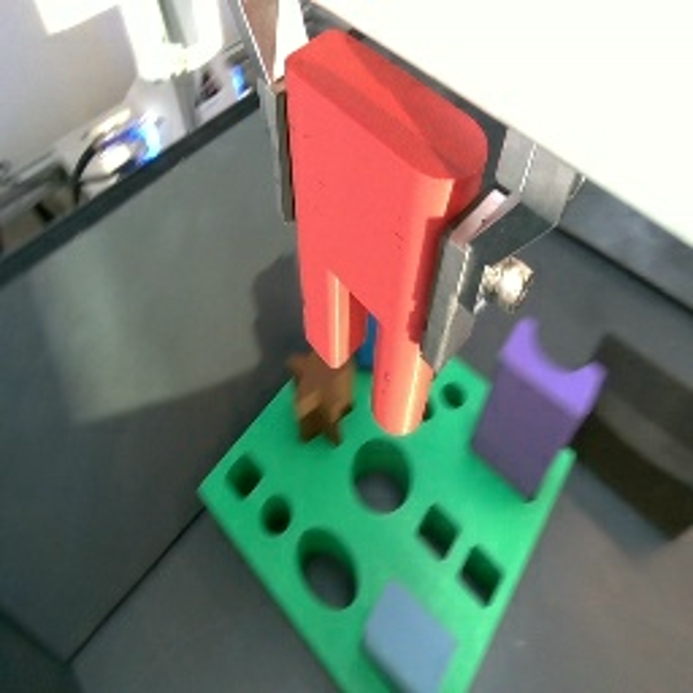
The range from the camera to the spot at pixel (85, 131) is 69 centimeters.
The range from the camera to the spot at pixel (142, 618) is 36 centimeters.
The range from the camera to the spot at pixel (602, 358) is 44 centimeters.
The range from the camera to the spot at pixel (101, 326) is 35 centimeters.
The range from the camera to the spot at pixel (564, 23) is 6 centimeters.
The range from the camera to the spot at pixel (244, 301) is 41 centimeters.
